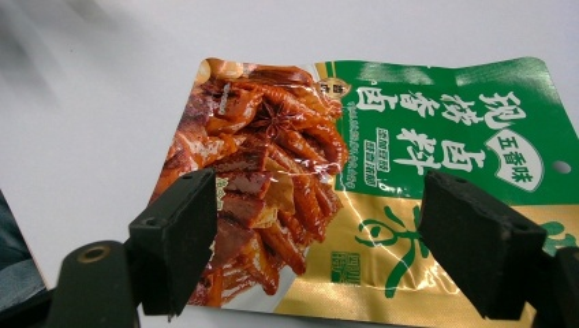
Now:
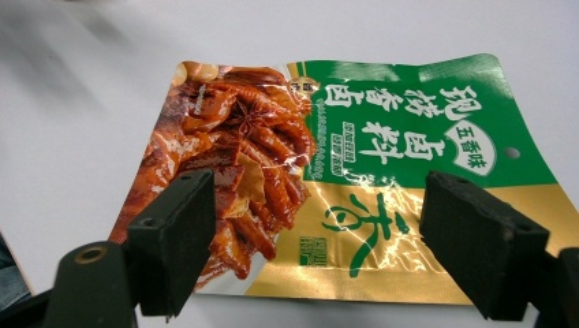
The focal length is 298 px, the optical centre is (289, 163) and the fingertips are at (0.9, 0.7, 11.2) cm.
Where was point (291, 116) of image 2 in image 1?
[321, 120]
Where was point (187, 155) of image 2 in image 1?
[212, 158]
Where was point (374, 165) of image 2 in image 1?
[410, 176]
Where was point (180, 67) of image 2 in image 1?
[204, 64]
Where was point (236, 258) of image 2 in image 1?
[264, 272]
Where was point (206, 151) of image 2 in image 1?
[232, 154]
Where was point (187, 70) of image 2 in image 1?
[211, 67]
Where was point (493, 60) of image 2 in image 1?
[540, 65]
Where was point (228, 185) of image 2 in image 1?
[255, 192]
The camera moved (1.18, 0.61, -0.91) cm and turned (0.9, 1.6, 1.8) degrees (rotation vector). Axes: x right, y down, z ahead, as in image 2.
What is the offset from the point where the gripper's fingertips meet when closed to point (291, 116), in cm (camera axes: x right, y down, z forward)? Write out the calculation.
Match in image 1: (321, 120)
Lens distortion: small
Without the rotation = (321, 120) rotated by (-0.9, -1.6, -1.8) degrees = (311, 124)
Parallax in x = 311 - 291 = 20 px
Pixels from centre = 311 - 289 = 22 px
Depth = (focal length * move right - pixels from centre * move ahead) / parallax = (298 * 1.18 - 22 * (-0.91)) / 20 = (351.64 - (-20.02)) / 20 = 371.66 / 20 = 18.6 cm
Right of the camera = (x - centre x) * depth / focal length = (291 - 289) * 18.6 / 298 = 0.1 cm
Down from the camera = (y - centre y) * depth / focal length = (116 - 163) * 18.6 / 298 = -2.9 cm
From the fingertips = (right, down, depth) - fingertips = (0.1, -2.9, 18.6) - (0.9, 0.7, 11.2) = (-0.8, -3.6, 7.4) cm
If I closed now, would that point be between the fingertips? no
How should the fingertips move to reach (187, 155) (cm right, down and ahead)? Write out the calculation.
Match in image 1: (212, 158)
Lens distortion: small
Without the rotation = (212, 158) rotated by (-0.9, -1.6, -1.8) degrees = (203, 165)
Parallax in x = 203 - 187 = 16 px
Pixels from centre = 203 - 289 = -86 px
Depth = (focal length * move right - pixels from centre * move ahead) / parallax = (298 * 1.18 - (-86) * (-0.91)) / 16 = (351.64 - 78.26) / 16 = 273.38 / 16 = 17.1 cm
Right of the camera = (x - centre x) * depth / focal length = (187 - 289) * 17.1 / 298 = -5.9 cm
Down from the camera = (y - centre y) * depth / focal length = (155 - 163) * 17.1 / 298 = -0.5 cm
From the fingertips = (right, down, depth) - fingertips = (-5.9, -0.5, 17.1) - (0.9, 0.7, 11.2) = (-6.8, -1.2, 5.9) cm
If I closed now, would that point be between the fingertips? no
